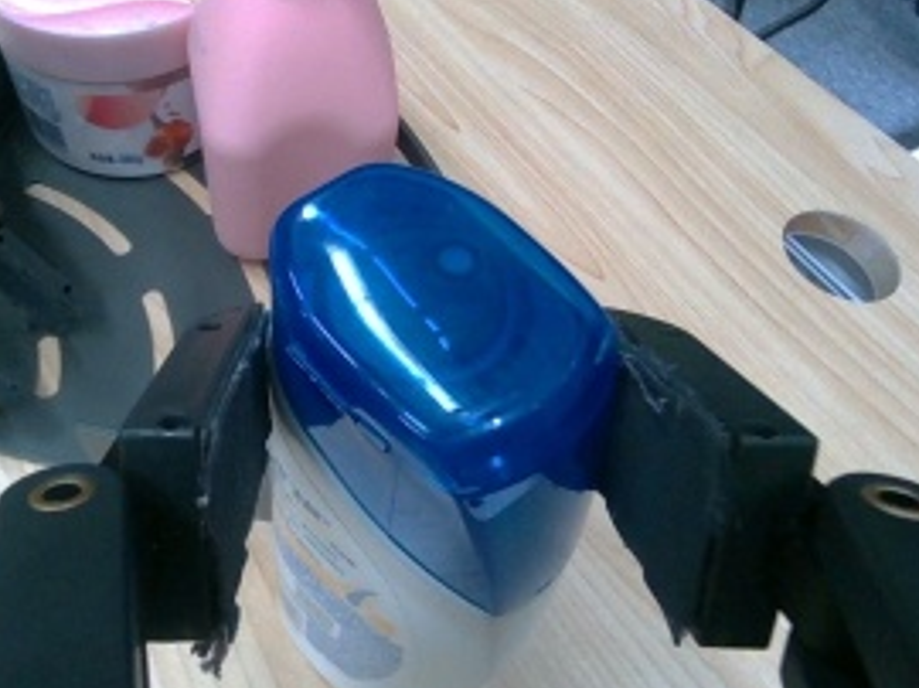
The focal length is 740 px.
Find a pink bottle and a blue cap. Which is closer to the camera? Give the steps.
Pink bottle: at (291, 49), depth: about 21.3 cm
Blue cap: at (444, 342), depth: about 8.6 cm
Compare the depths: 8.6 < 21.3
Closer: blue cap
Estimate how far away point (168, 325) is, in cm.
27.3
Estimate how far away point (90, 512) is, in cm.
6.7
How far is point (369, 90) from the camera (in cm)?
22.8
